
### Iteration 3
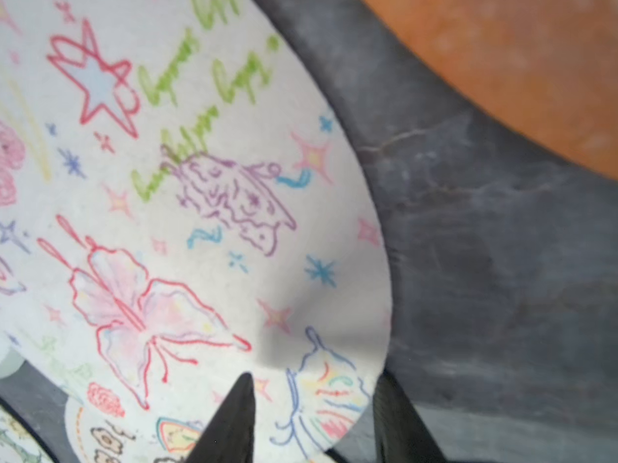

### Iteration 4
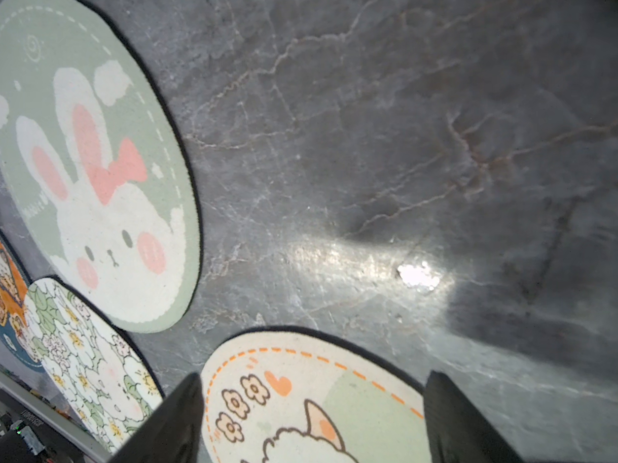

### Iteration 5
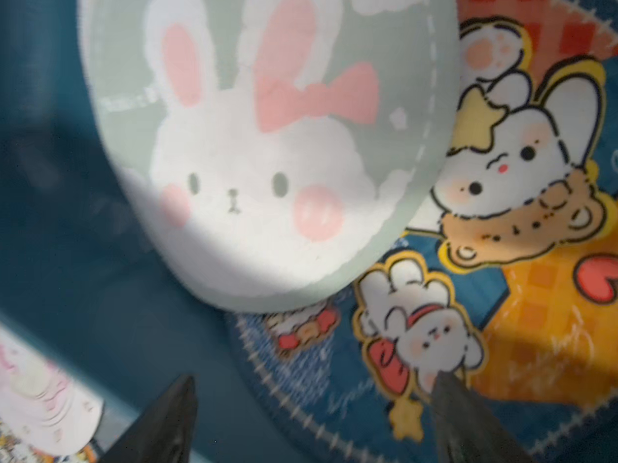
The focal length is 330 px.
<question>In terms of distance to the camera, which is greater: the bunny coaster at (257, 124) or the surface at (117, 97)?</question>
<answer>the surface at (117, 97)</answer>
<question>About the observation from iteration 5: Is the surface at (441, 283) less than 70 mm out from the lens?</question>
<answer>no</answer>
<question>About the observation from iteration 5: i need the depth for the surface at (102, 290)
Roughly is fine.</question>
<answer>~160 mm</answer>
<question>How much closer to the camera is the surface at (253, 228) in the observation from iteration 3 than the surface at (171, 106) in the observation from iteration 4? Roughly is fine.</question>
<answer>47 mm</answer>
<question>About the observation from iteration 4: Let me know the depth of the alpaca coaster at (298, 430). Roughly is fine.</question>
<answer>~164 mm</answer>
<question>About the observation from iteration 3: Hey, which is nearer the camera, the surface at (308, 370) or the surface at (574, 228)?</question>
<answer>the surface at (574, 228)</answer>
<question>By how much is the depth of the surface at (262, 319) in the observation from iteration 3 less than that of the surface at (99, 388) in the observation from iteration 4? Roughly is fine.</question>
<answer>176 mm</answer>
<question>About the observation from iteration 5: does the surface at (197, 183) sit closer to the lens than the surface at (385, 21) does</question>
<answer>no</answer>
